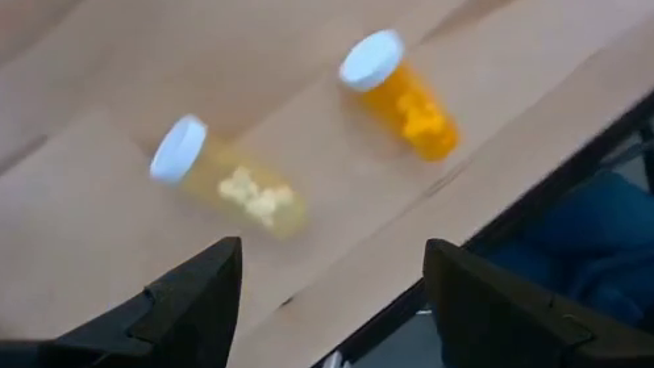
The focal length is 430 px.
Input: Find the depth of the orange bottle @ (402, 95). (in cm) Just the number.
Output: 19.1
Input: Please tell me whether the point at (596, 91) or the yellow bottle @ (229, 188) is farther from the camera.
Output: point at (596, 91)
